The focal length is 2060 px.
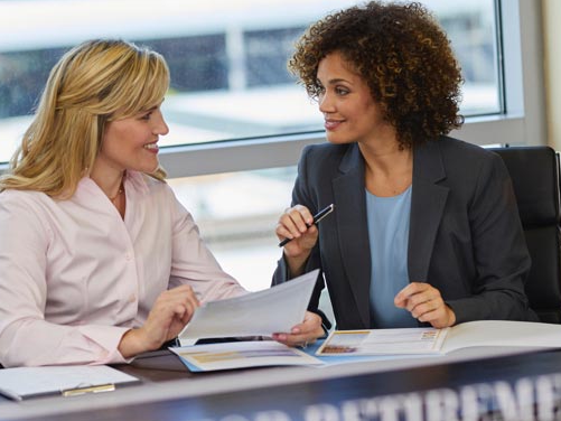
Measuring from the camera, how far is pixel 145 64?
4445mm

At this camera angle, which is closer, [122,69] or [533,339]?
[533,339]

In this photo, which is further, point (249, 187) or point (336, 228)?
point (249, 187)

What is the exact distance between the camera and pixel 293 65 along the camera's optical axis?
505cm

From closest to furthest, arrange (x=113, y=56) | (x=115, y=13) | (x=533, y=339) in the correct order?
(x=533, y=339)
(x=113, y=56)
(x=115, y=13)

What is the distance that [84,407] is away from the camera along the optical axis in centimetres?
318

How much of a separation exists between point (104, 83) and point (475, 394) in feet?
5.08

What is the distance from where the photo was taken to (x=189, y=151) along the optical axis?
5.83 m

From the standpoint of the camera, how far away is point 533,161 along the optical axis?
5.03 metres

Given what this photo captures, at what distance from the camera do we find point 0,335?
3.94 m

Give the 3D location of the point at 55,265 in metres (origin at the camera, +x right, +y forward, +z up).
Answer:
(-0.47, 4.25, -0.11)

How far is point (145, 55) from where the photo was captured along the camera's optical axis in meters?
4.47

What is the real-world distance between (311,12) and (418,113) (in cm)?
151

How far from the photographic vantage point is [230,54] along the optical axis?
5987mm

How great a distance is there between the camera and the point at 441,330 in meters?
3.90

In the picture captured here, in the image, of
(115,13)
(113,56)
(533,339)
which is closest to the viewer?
(533,339)

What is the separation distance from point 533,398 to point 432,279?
4.63 ft

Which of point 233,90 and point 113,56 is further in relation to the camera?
point 233,90

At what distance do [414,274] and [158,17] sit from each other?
1.65 m

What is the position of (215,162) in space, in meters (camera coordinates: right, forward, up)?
(-0.19, 5.89, 0.14)

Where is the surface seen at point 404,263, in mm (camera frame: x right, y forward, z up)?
(275, 4558, -118)

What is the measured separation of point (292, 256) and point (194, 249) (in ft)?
0.93

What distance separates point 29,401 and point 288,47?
300 centimetres
